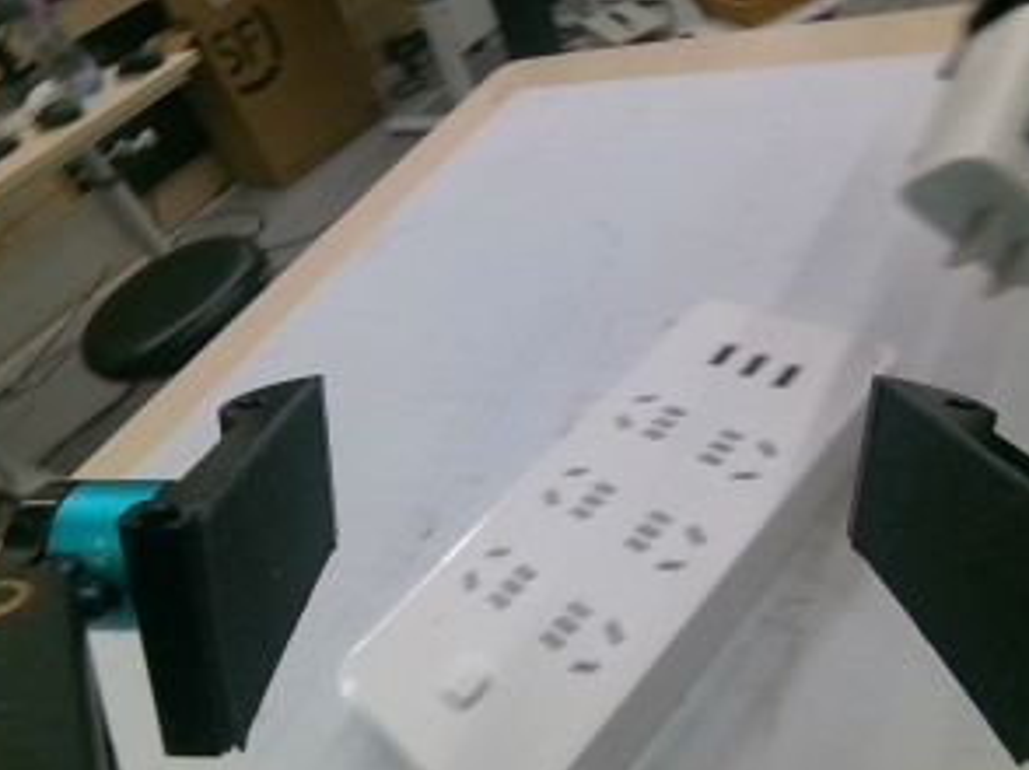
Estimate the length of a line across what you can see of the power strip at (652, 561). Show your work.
Physical size: about 9.0 cm
Edges: (546, 458), (726, 634)
Size in the image = sqrt((726 - 546)^2 + (634 - 458)^2) = 252 px
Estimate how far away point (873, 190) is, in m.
0.396
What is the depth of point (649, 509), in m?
0.259
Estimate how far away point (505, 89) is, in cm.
66.8
